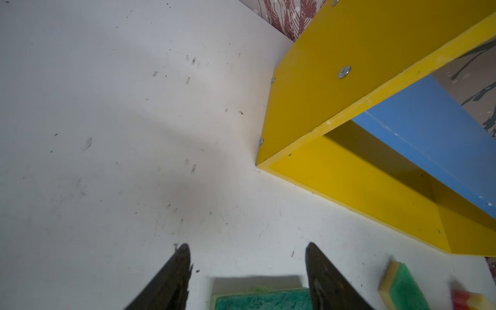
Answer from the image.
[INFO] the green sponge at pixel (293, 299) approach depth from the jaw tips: 0.03 m
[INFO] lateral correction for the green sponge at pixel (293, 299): right
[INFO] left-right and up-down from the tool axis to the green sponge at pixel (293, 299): right: 0.05 m; down: 0.12 m
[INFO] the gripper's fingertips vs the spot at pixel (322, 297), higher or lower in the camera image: higher
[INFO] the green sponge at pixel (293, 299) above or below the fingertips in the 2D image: below
